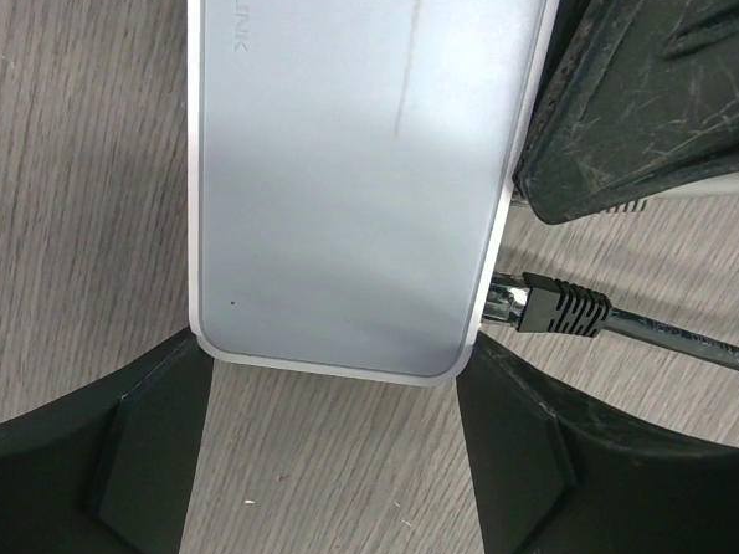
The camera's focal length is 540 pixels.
What's the depth of pixel column 716, row 3 in this frame? Reply in plain English. -> The camera is 8.2 cm from pixel column 716, row 3.
Is pixel column 337, row 52 nearer to the camera than pixel column 362, row 486, or the other way round? Reply in plain English. -> Looks like pixel column 337, row 52.
Pick the farther one: pixel column 51, row 37 or pixel column 319, row 527. Reply in plain English. -> Pixel column 319, row 527 is the more distant one.
Depth check: is pixel column 226, row 107 in front of pixel column 614, row 10 from the camera's point of view? True or false? -> False
how far between pixel column 319, row 527 and pixel column 362, row 486
Reply in plain English. -> Approximately 2.2 cm.
